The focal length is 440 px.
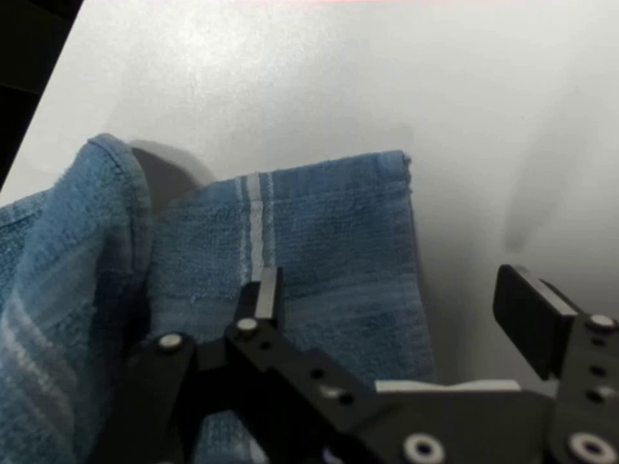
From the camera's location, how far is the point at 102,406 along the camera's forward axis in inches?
5.63

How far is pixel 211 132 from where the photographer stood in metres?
0.179

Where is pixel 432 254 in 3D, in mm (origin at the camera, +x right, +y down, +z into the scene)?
(48, 9, 174)

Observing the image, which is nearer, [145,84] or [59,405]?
[59,405]

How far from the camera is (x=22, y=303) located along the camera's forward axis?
122 millimetres

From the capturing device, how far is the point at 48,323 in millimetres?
119

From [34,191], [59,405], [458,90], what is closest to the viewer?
[59,405]

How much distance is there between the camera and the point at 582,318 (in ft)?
0.393

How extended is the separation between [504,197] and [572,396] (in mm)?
99

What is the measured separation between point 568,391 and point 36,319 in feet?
0.420

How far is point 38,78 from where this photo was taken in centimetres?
44.1

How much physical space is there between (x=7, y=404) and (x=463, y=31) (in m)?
0.184

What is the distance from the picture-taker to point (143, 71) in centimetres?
17.9

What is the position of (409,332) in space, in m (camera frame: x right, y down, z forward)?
(0.038, 0.038, 0.168)

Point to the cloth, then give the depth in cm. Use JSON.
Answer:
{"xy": [341, 225], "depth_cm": 17.4}

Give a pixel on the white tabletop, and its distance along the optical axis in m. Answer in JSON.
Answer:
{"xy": [477, 84], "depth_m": 0.164}

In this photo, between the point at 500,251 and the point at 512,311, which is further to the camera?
the point at 500,251

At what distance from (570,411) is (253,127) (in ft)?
0.462

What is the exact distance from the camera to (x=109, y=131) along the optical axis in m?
0.184
